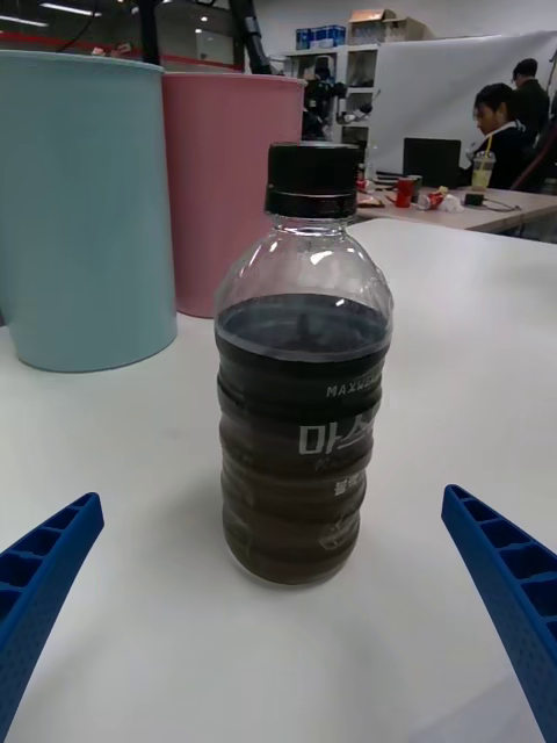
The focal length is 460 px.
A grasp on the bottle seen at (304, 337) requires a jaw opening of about 6.0 cm.
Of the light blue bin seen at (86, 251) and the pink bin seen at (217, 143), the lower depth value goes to the light blue bin.
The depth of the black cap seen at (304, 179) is 13.9 cm.
